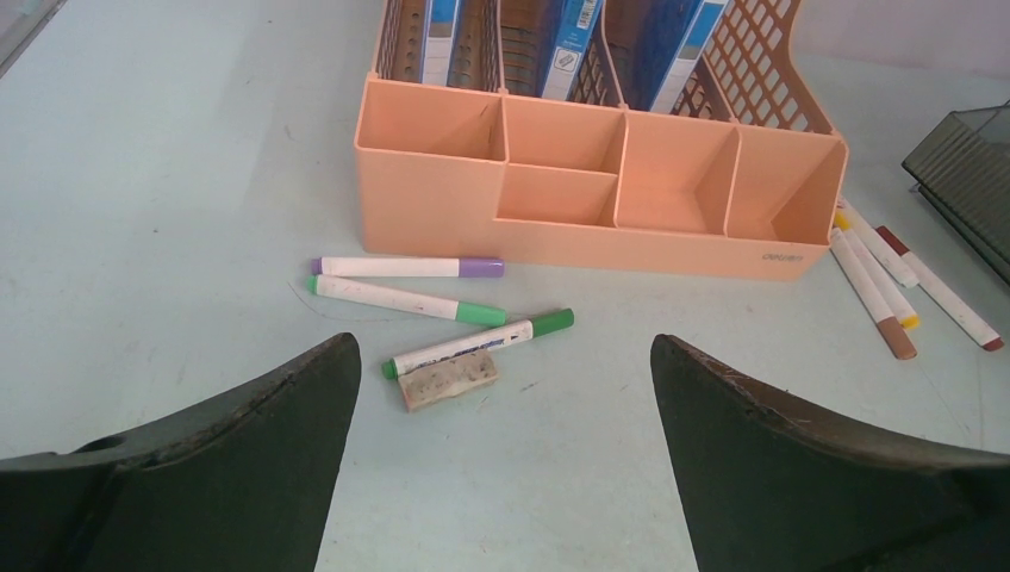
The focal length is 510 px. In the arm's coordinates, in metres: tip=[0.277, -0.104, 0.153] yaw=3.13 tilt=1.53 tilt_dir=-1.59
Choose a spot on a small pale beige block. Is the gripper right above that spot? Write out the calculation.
Small pale beige block: pixel (443, 380)
Going straight down, the gripper lands at: (455, 490)
Error right in the image ≈ -0.011 m
Error up in the image ≈ 0.056 m
Image right, in the arm's axes = (cos(yaw), sin(yaw)) = (cos(3.13), sin(3.13)) = (-1.000, 0.012)
Image up, in the arm's axes = (-sin(yaw), cos(yaw)) = (-0.012, -1.000)
Move = error right × image right + error up × image up = -0.011 × (-1.000, 0.012) + 0.056 × (-0.012, -1.000) = (0.010, -0.056) m
Goal = tip + move = (0.277, -0.104) + (0.010, -0.056) = (0.287, -0.160) m
Distance to move = √(0.010² + (-0.056)²) = 0.057 m
Lined up (within 0.02 m)? 0.057 ≥ 0.02, so no
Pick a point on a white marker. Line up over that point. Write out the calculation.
White marker: pixel (524, 330)
Going straight down, the gripper lands at: (455, 490)
Error right in the image ≈ 0.037 m
Error up in the image ≈ 0.093 m
Image right, in the arm's axes = (cos(yaw), sin(yaw)) = (cos(3.13), sin(3.13)) = (-1.000, 0.012)
Image up, in the arm's axes = (-sin(yaw), cos(yaw)) = (-0.012, -1.000)
Move = error right × image right + error up × image up = 0.037 × (-1.000, 0.012) + 0.093 × (-0.012, -1.000) = (-0.038, -0.093) m
Goal = tip + move = (0.277, -0.104) + (-0.038, -0.093) = (0.239, -0.197) m
Distance to move = √((-0.038)² + (-0.093)²) = 0.100 m
Lined up before the move (within 0.02 m)? 0.100 ≥ 0.02, so no
